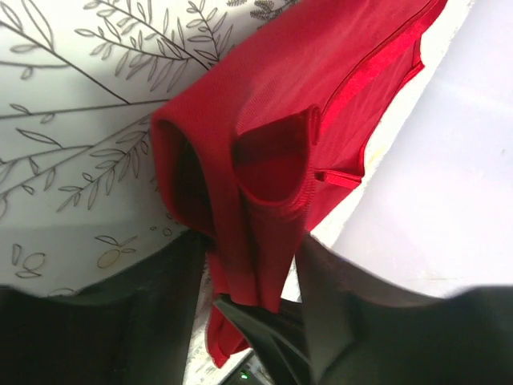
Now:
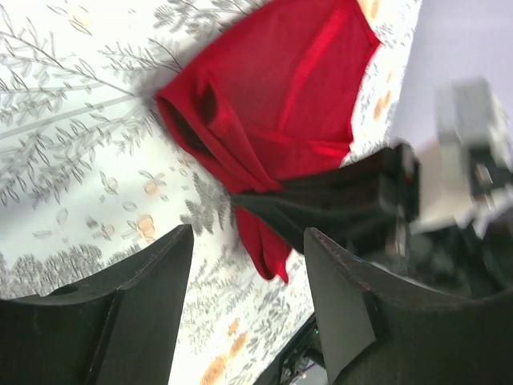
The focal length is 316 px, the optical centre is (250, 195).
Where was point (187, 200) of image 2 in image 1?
hidden
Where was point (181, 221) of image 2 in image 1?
hidden
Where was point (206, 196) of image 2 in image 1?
hidden
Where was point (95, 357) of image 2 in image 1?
on the gripper
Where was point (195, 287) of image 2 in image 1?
hidden
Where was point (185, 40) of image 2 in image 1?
[243, 27]
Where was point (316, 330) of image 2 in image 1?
[242, 376]
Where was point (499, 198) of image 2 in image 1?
out of view
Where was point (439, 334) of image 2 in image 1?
on the gripper
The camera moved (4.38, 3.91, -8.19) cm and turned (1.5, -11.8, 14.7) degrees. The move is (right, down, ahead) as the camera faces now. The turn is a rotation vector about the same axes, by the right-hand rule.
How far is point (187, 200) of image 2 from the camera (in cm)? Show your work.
In image 1: hidden, so can't triangulate
Depth ≈ 22.8 cm
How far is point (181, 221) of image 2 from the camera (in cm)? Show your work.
In image 1: hidden, so can't triangulate
Depth ≈ 23.0 cm
